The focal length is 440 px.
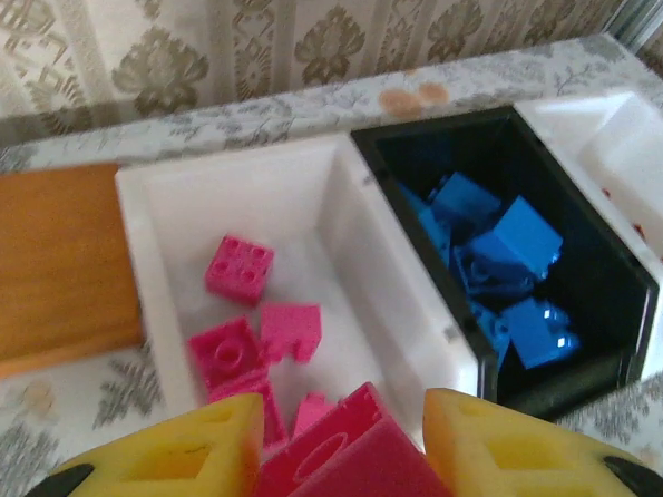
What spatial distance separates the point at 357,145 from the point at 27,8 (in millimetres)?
204

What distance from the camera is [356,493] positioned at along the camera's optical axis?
0.244 feet

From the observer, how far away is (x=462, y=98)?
406mm

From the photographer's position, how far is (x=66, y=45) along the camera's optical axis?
0.900 feet

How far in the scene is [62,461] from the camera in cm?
20.4

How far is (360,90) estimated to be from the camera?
1.269ft

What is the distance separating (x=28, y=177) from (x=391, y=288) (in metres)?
0.23

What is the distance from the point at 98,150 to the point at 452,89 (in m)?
0.31

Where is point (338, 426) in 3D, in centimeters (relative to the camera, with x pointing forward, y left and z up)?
(8.4, -0.1, -3.5)

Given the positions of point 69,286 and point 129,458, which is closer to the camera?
point 129,458

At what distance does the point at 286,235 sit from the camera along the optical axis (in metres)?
0.29

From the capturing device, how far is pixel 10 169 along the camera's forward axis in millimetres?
282

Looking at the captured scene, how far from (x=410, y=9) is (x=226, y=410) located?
1.294 feet

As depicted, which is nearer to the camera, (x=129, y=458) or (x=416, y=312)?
(x=129, y=458)

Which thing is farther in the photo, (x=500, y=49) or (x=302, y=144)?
(x=500, y=49)

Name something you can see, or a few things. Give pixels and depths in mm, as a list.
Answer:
- black tray [607,293]: 240 mm
- magenta lego [362,471]: 76 mm

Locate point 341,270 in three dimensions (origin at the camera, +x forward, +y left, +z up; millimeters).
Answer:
(271, -6, -14)

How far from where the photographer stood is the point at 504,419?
2.92 inches
